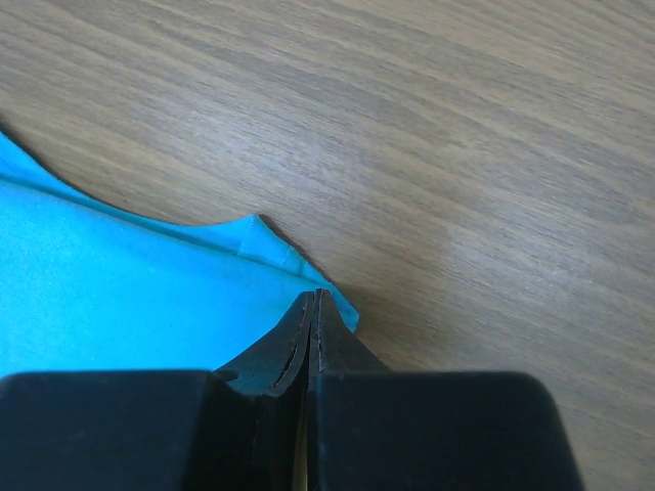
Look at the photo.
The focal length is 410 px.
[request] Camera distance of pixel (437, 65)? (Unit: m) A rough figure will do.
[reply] Its depth is about 0.14m.
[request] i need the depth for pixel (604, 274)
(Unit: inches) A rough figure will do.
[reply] Close to 6in.
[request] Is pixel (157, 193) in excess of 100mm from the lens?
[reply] yes
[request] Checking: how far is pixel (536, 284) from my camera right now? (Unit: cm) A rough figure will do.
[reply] Close to 15cm.
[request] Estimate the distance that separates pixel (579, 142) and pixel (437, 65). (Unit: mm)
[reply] Straight line: 56mm.
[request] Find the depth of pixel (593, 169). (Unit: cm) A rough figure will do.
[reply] It's about 14cm away.
